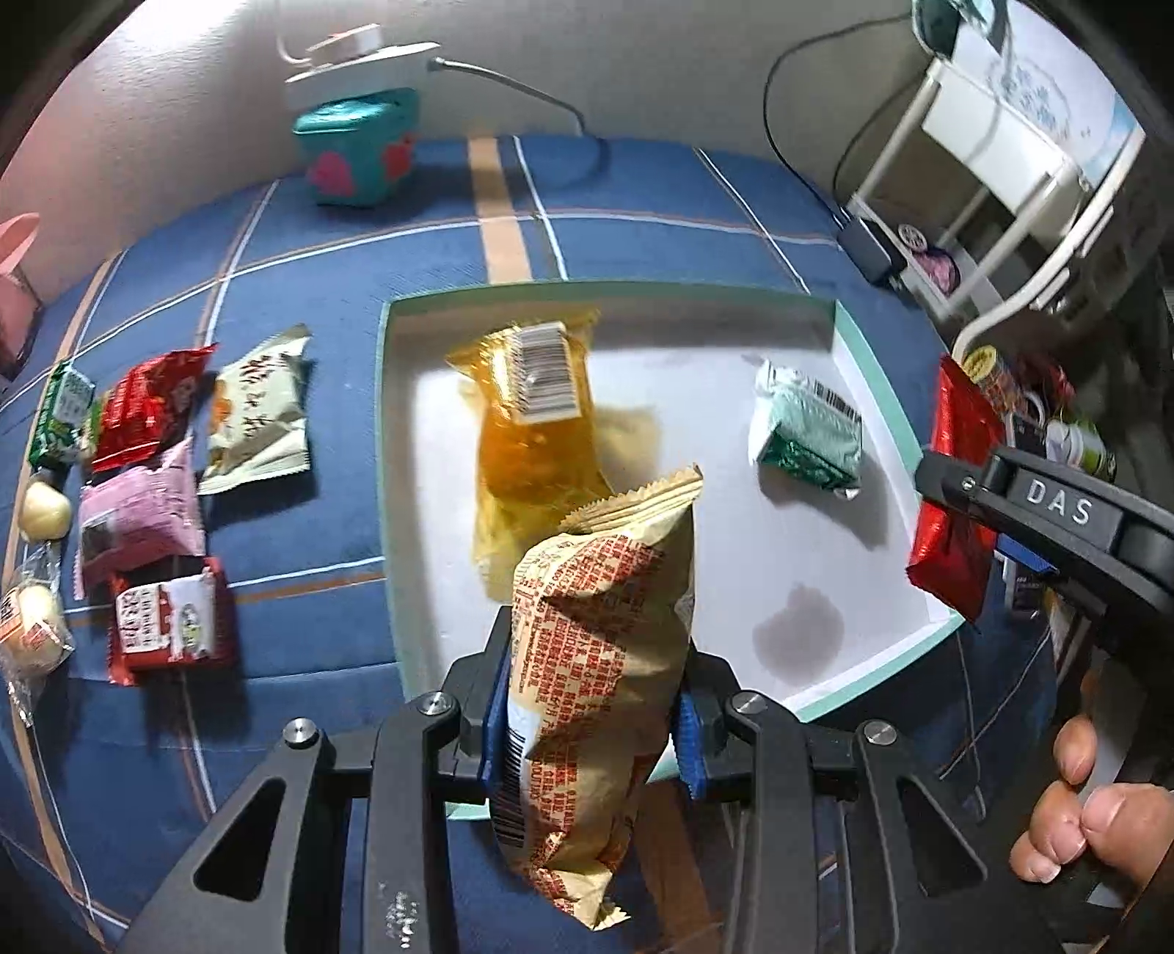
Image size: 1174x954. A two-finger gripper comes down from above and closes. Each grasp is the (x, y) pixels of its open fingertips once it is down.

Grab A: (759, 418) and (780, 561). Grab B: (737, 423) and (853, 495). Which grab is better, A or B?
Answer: B

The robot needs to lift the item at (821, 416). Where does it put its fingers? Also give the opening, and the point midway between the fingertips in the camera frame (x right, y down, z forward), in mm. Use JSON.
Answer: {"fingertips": [[760, 358], [766, 479]], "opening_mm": 83, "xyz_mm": [100, -51, 234]}

